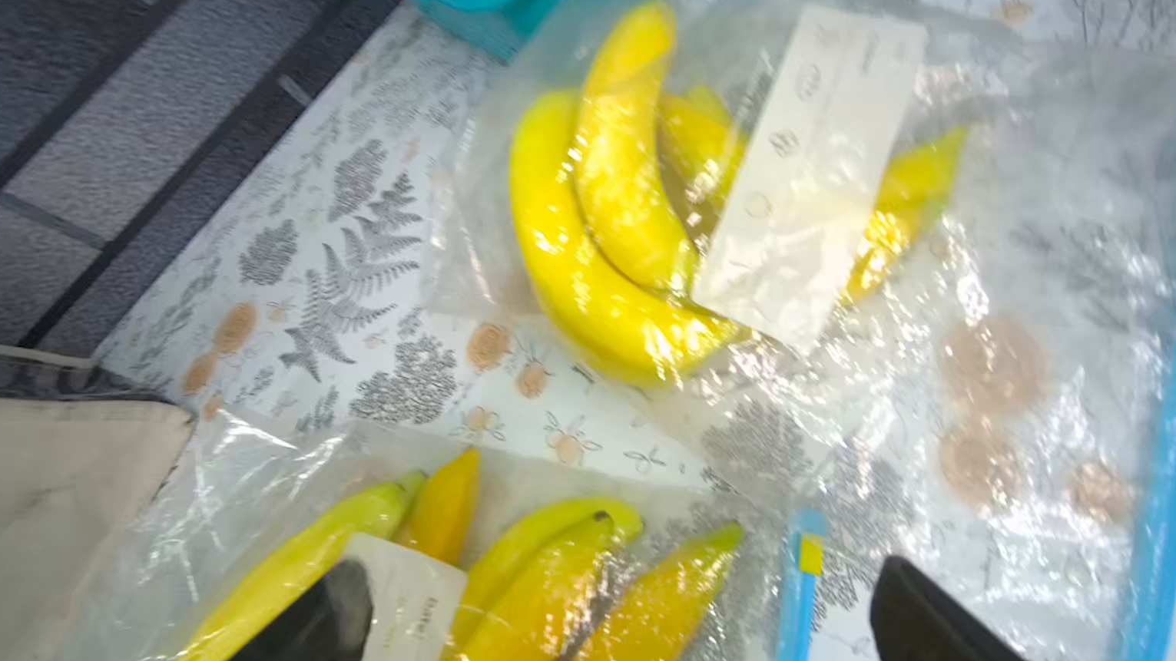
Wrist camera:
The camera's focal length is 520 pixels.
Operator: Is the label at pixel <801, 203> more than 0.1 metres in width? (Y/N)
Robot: N
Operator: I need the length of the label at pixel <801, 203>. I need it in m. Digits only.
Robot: 0.134
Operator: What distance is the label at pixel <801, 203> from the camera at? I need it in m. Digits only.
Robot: 0.205
